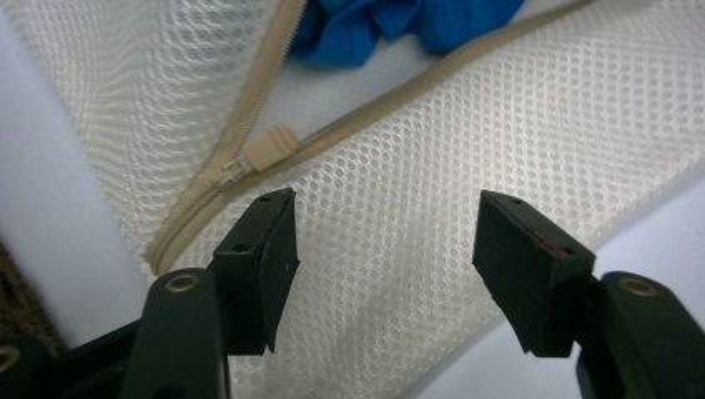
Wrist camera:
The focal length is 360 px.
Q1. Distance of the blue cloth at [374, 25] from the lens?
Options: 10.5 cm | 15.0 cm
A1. 15.0 cm

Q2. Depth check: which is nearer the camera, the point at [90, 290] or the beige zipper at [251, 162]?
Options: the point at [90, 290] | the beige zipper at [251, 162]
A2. the beige zipper at [251, 162]

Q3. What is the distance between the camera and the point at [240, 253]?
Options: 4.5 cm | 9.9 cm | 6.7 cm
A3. 6.7 cm

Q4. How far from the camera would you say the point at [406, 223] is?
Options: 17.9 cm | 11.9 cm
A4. 11.9 cm

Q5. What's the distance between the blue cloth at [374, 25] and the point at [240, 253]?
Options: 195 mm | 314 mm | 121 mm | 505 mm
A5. 121 mm

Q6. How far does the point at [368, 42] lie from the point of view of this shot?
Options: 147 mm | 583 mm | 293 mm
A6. 147 mm

